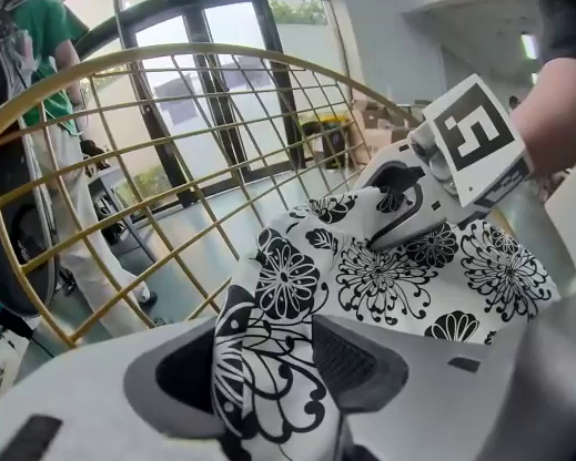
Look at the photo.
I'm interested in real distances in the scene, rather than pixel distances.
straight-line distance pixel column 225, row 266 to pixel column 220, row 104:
6 ft
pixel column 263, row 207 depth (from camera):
5 ft
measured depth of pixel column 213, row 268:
3 ft
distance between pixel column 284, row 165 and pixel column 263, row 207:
3 ft
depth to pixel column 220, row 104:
5 ft
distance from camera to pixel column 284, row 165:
7 ft
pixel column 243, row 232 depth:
4 ft
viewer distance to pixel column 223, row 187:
7 ft
